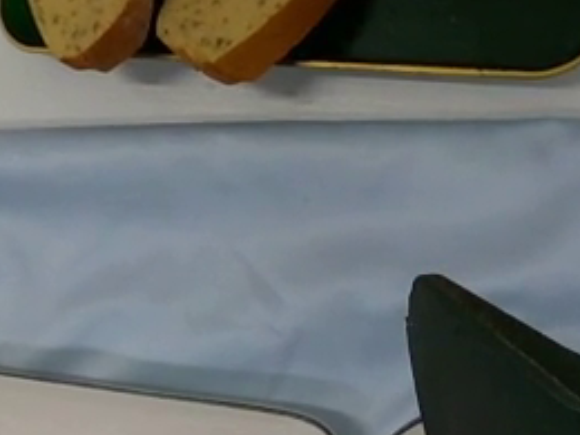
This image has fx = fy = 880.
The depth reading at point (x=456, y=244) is 39.5 centimetres.
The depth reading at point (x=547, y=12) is 39.6 centimetres.
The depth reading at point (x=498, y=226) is 38.9 centimetres.
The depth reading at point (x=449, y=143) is 40.0 centimetres.
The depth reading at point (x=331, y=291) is 41.3 centimetres.
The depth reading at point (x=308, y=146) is 42.3 centimetres.
